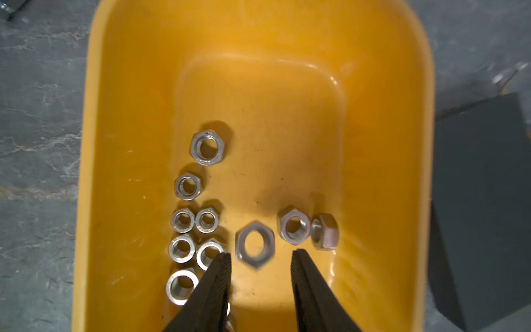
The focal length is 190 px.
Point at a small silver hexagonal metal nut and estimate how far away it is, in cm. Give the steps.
Location: (207, 135)
Edge pixels: (207, 130), (207, 165)
Span in pixels = 165 - 130 = 35 px
True span: about 2.4 cm
Depth = focal length * true span / span in pixels = 190 * 2.4 / 35 = 13.0 cm
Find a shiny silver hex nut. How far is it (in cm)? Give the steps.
Location: (325, 231)
Edge pixels: (311, 231), (338, 231)
Span in pixels = 338 - 311 = 27 px
True span: about 2.0 cm
Depth = focal length * true span / span in pixels = 190 * 2.0 / 27 = 14.1 cm
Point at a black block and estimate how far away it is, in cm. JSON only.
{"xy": [480, 234], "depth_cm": 14.9}
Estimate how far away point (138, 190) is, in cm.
11.2
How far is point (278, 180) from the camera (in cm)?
15.3
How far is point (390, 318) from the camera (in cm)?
10.7
